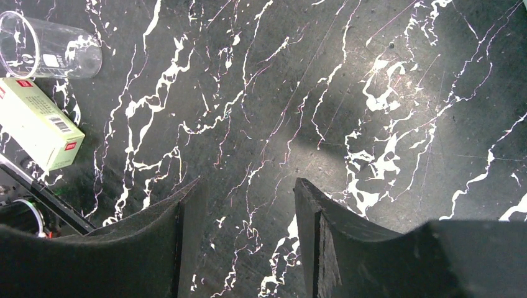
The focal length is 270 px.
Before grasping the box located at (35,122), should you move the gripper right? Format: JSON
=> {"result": false}
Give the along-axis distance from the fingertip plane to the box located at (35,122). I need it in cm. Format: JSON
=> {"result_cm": 15}
